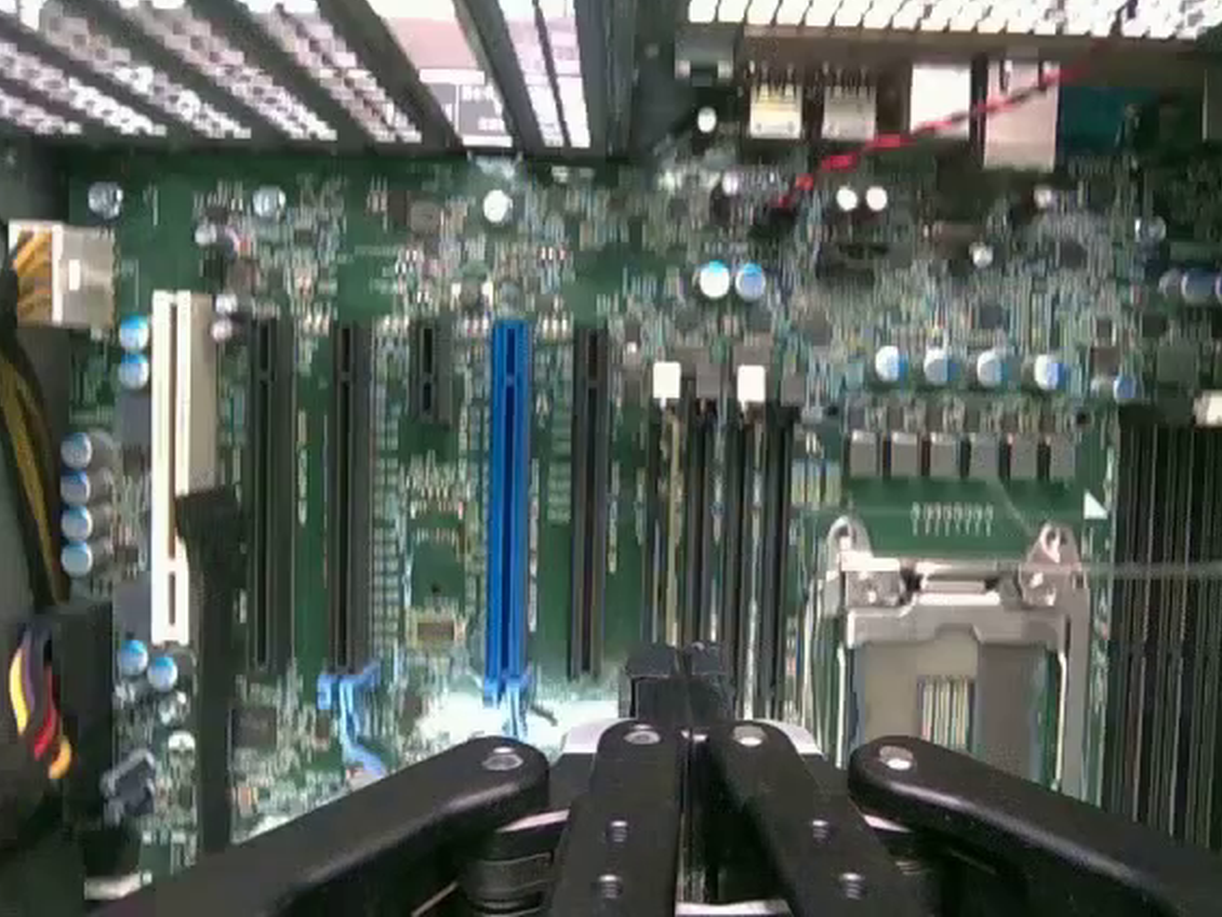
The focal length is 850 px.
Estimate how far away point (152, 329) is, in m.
0.218
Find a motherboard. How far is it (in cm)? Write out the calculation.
Position in the image: (537, 420)
Endpoints: (93, 515), (1115, 493)
Span in the image = √((1115 - 93)² + (515 - 493)²) = 1022 px
Actual span ≈ 26.5 cm
Distance = focal length × actual span / span in the image = 850 × 26.5 / 1022 = 22.0 cm
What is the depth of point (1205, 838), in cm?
22.6
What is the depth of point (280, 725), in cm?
21.9
